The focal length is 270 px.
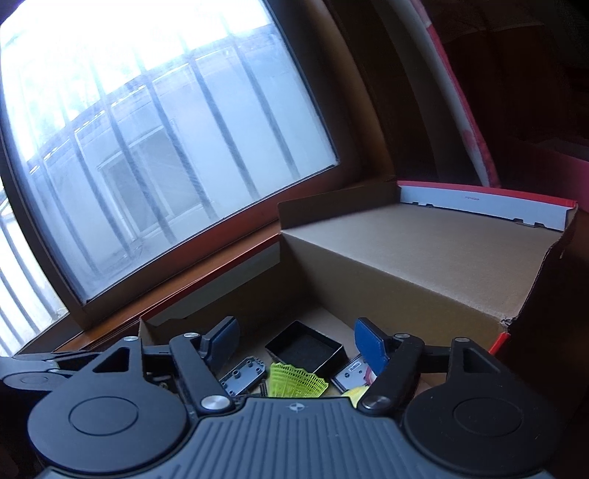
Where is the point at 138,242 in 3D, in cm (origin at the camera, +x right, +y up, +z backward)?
(-37.7, 4.0, -56.5)

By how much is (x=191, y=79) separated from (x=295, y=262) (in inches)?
18.24

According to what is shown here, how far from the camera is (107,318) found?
0.470 metres

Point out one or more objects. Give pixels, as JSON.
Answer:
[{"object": "wood-framed barred window", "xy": [166, 155]}]

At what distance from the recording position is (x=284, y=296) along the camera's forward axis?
429 millimetres

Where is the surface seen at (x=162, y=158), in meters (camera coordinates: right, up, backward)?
(-0.303, 0.223, -0.526)

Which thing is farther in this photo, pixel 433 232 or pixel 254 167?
pixel 254 167

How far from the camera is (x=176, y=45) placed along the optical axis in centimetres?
42.7

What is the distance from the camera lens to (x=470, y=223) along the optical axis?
0.982 feet

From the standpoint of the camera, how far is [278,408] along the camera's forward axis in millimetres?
56

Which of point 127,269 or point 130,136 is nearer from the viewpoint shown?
point 130,136

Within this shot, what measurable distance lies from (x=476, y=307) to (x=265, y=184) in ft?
1.768

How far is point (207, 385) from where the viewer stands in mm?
63

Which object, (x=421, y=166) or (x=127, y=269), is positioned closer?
(x=421, y=166)

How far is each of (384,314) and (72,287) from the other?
2.021 feet

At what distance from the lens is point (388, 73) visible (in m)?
0.408

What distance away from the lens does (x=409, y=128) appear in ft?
1.497

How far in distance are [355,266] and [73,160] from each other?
2.159 feet
